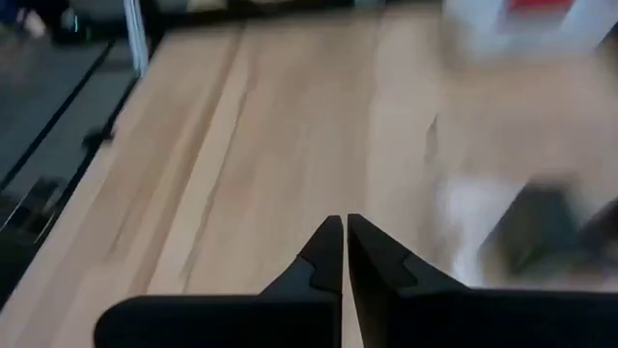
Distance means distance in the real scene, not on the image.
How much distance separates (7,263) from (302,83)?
45.2cm

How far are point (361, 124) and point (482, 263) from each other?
21.4 centimetres

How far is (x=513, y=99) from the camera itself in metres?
0.383

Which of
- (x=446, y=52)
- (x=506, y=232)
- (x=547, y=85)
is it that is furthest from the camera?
(x=446, y=52)

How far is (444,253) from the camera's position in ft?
0.992

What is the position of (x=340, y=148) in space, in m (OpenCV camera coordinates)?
(0.037, -0.034, 0.396)

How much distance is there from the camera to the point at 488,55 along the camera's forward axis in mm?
432

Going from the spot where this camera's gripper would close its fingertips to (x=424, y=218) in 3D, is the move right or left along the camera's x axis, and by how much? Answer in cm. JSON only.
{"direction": "right", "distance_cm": 10.8}

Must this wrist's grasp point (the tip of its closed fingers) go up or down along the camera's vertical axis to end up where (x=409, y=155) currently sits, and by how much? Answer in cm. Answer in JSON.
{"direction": "up", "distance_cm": 4.3}

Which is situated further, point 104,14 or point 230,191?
point 104,14

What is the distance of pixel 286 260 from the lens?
331 millimetres

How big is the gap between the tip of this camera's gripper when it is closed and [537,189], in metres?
0.199

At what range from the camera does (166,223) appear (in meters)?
0.386

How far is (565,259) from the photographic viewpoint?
205 mm

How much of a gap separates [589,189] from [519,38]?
8.89 inches

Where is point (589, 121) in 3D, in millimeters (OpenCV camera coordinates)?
(313, -61, 347)

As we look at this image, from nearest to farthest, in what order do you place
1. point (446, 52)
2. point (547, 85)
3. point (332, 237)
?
point (332, 237)
point (547, 85)
point (446, 52)

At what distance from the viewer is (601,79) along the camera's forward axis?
0.373m

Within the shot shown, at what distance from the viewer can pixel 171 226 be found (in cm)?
38.2

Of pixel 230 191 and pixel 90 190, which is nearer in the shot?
pixel 230 191

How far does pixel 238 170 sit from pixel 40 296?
0.275m

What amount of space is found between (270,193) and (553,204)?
0.273 metres

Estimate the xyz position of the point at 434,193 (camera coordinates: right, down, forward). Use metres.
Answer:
(0.134, 0.020, 0.338)

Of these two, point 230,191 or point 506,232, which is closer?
point 506,232

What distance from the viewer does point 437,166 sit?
35.5 centimetres

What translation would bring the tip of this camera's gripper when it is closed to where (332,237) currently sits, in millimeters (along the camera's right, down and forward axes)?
(-5, -2, -23)

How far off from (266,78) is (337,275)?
0.476m
